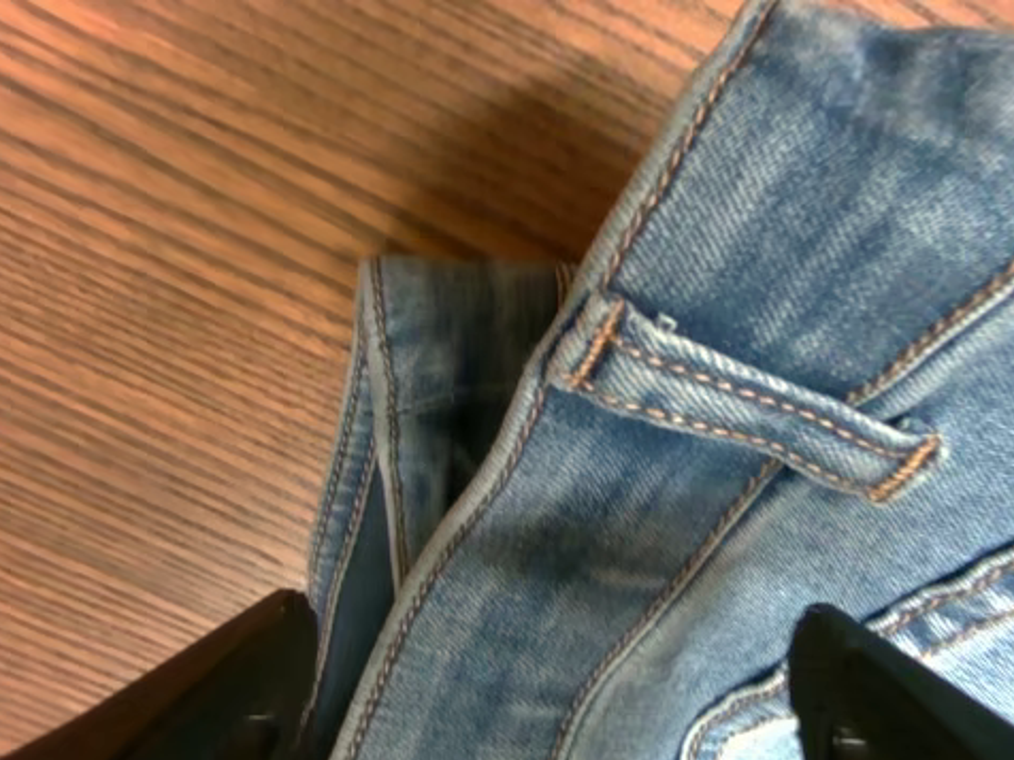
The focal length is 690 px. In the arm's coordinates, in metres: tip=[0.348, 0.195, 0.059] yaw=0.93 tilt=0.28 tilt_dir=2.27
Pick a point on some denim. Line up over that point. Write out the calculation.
Denim: pixel (861, 397)
Spot straight below the gripper: (546, 590)
Offset right in the image ≈ 0.037 m
Offset up in the image ≈ 0.034 m
Image right, in the arm's axes = (cos(yaw), sin(yaw)) = (cos(0.93), sin(0.93)) = (0.598, 0.802)
Image up, in the arm's axes = (-sin(yaw), cos(yaw)) = (-0.802, 0.598)
Move = offset right · image right + offset up · image up = 0.037 · (0.598, 0.802) + 0.034 · (-0.802, 0.598) = (-0.005, 0.050) m
Goal = tip + move = (0.348, 0.195) + (-0.005, 0.050) = (0.343, 0.245) m
Distance to move = √((-0.005)² + 0.050²) = 0.050 m
Lined up before the move (within 0.02 m)? 0.050 ≥ 0.02, so no
